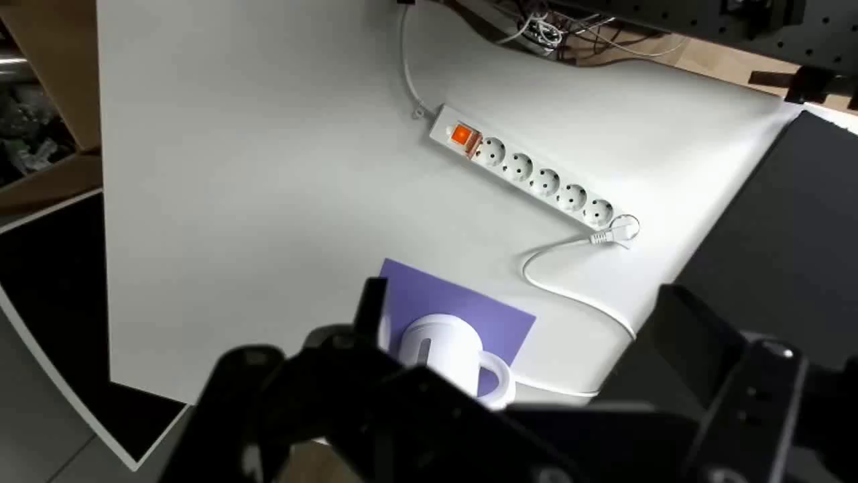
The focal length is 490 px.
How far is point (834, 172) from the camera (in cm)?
64.1
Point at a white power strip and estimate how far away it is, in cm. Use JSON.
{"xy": [472, 139], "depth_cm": 66.0}
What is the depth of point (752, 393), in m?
0.092
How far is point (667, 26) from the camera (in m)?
0.506
